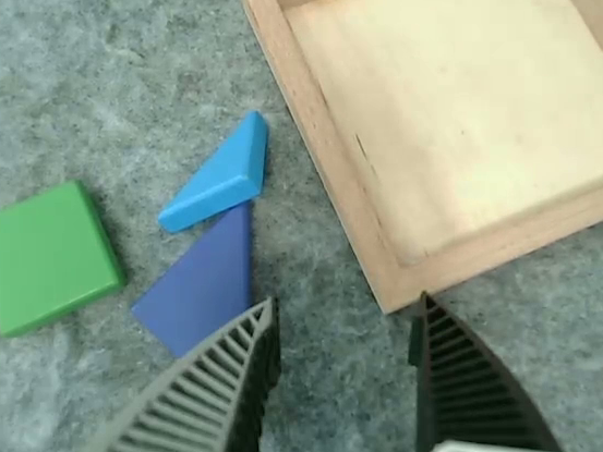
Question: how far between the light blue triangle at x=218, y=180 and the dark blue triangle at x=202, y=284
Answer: 3.2 cm

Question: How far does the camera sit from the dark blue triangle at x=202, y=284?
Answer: 14.9 cm

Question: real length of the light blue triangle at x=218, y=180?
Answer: 3.9 cm

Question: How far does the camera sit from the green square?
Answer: 14.5 cm

